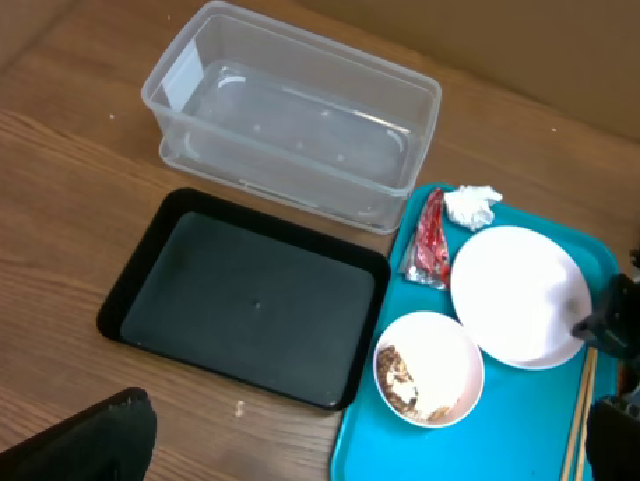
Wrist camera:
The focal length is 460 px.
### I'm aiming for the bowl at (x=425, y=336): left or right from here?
right

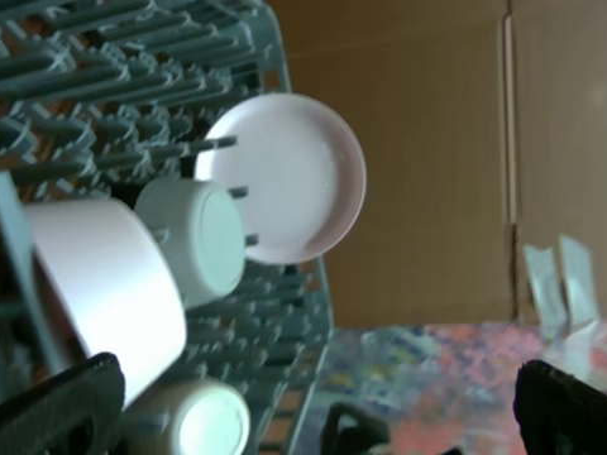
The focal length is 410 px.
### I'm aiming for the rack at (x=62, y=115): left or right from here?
left

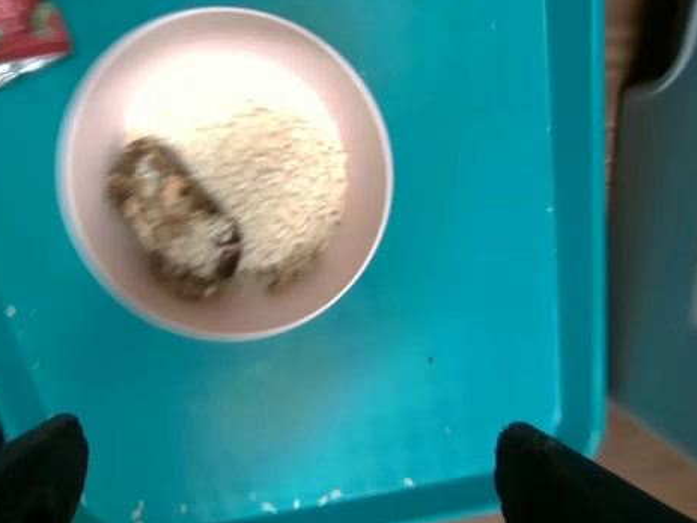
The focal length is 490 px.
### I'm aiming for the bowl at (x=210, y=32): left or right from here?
left

